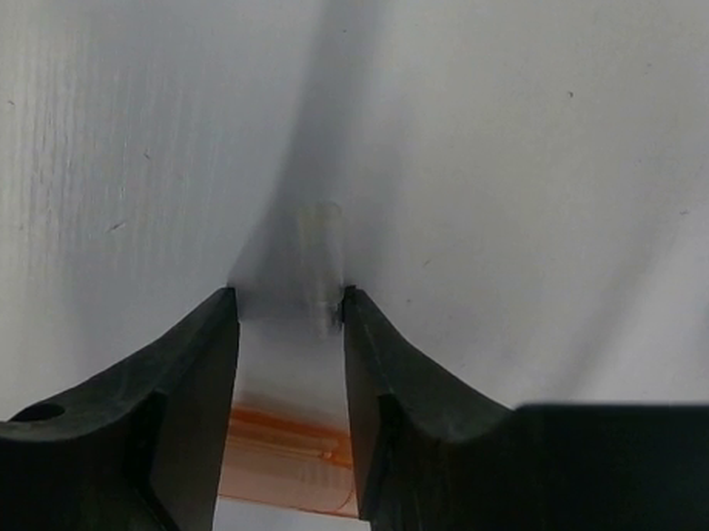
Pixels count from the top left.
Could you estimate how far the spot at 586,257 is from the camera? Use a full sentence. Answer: Along the camera's viewing axis, the spot at 586,257 is 144 mm out.
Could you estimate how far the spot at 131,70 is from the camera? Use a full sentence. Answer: Along the camera's viewing axis, the spot at 131,70 is 115 mm out.
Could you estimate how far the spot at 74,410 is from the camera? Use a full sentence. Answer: Along the camera's viewing axis, the spot at 74,410 is 73 mm out.
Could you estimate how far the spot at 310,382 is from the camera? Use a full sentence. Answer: Along the camera's viewing axis, the spot at 310,382 is 161 mm out.
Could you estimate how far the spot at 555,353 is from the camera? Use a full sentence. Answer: Along the camera's viewing axis, the spot at 555,353 is 159 mm out.
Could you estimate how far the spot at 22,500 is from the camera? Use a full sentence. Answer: Along the camera's viewing axis, the spot at 22,500 is 45 mm out.
